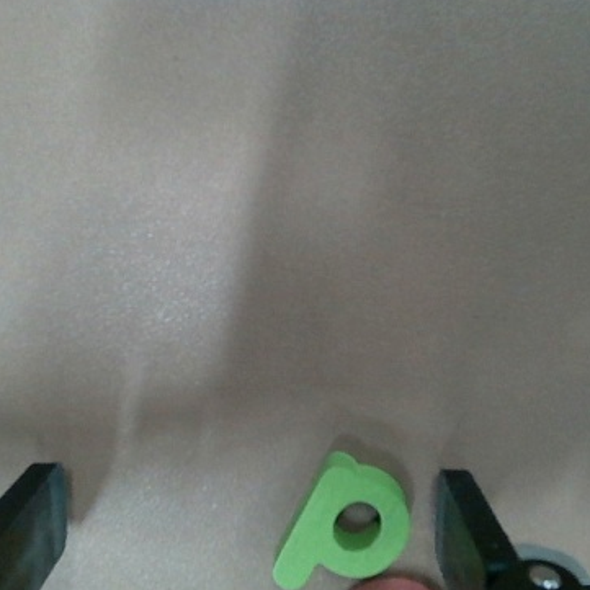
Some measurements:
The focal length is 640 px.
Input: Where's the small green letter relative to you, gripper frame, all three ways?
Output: To touch the small green letter, the robot must shift its gripper 2.5 cm right, 0.2 cm down and 2.2 cm back.
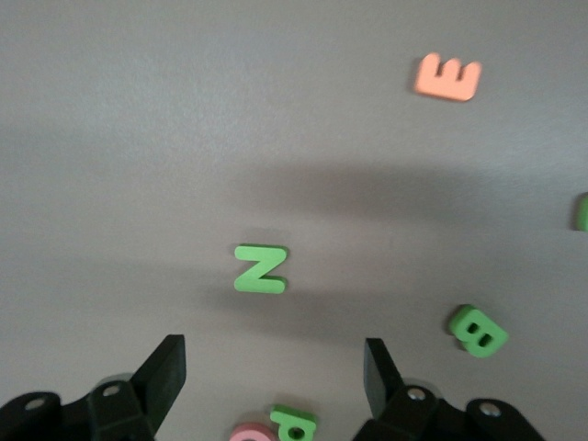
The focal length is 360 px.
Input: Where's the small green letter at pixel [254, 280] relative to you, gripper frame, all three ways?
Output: To touch the small green letter at pixel [254, 280], the robot must shift its gripper 1.7 cm left, 2.2 cm up and 6.1 cm forward.
